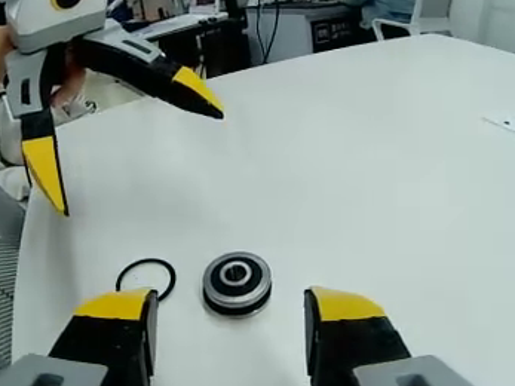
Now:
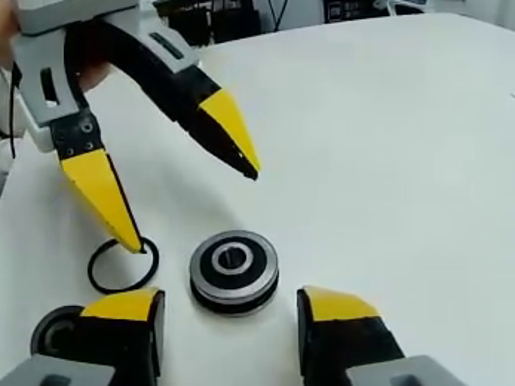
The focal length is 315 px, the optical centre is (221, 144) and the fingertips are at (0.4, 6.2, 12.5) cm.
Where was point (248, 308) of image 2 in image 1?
[248, 310]
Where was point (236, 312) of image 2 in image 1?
[239, 315]
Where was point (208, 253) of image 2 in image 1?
[217, 269]
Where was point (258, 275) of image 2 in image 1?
[256, 285]
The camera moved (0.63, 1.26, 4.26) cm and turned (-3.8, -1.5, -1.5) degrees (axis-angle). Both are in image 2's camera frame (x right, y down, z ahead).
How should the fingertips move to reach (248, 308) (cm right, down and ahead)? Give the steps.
Same point in image 1: (248, 310)
Lens distortion: too large to triangulate
Depth ≈ 13.1 cm
Right of the camera ≈ 1.3 cm
Down from the camera ≈ 7.5 cm
From the fingertips = (right, down, depth) − fingertips = (1.3, 7.5, 13.1) − (0.4, 6.2, 12.5) = (0.9, 1.3, 0.6) cm
Between the fingers? maybe
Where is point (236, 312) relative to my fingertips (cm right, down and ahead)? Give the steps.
Same point in image 1: (239, 315)
Lens distortion: too large to triangulate
Depth ≈ 13.2 cm
Right of the camera ≈ 0.7 cm
Down from the camera ≈ 7.8 cm
From the fingertips = (right, down, depth) − fingertips = (0.7, 7.8, 13.2) − (0.4, 6.2, 12.5) = (0.3, 1.6, 0.7) cm
Between the fingers? maybe
